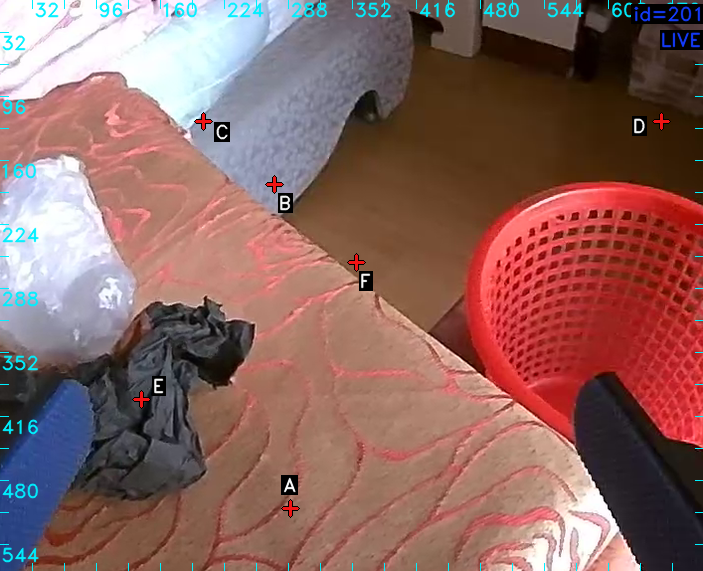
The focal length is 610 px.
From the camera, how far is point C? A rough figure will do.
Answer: It's about 99 cm away.
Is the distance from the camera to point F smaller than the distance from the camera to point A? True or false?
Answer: False.
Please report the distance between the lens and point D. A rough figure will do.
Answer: Close to 141 cm.
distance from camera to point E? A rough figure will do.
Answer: 18 cm.
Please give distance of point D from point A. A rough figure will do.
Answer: Estimated: 155 cm.
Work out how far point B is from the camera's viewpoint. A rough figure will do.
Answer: Point B sits about 113 cm away.
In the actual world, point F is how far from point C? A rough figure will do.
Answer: About 38 cm.
